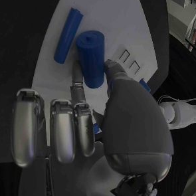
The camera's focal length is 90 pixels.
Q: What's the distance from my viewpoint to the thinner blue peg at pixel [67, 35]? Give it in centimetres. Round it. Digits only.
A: 8
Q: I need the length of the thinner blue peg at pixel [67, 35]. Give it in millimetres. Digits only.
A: 49
